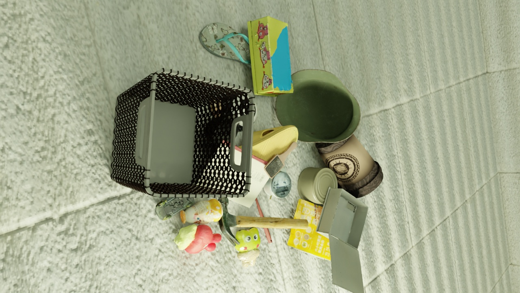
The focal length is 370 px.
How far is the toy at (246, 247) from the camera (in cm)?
110.6
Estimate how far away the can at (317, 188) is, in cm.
128.7
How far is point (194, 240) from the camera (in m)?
0.968
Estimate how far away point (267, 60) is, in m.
1.086
